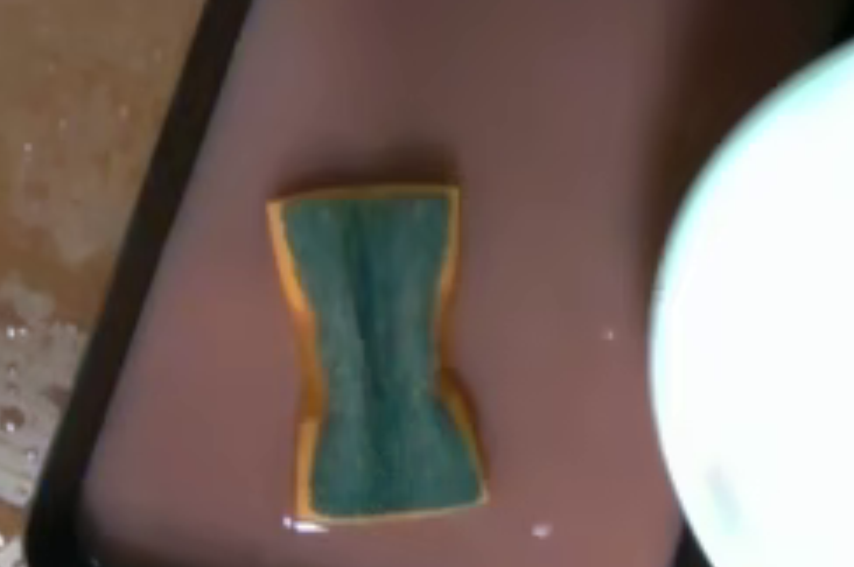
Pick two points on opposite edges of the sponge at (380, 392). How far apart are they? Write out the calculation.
Real span ~ 8.9 cm
Opposite edges: (363, 190), (391, 515)
Apparent span = sqrt((391 - 363)**2 + (515 - 190)**2) = 326 px
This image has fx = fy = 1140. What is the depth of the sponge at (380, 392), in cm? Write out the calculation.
Distance = focal length * real span / apparent span = 1140 * 8.9 / 326 = 31.1 cm
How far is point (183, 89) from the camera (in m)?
0.327
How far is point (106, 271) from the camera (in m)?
0.328
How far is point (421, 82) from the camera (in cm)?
34.0
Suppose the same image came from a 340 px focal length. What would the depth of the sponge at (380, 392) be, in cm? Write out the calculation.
Distance = focal length * real span / apparent span = 340 * 8.9 / 326 = 9.3 cm
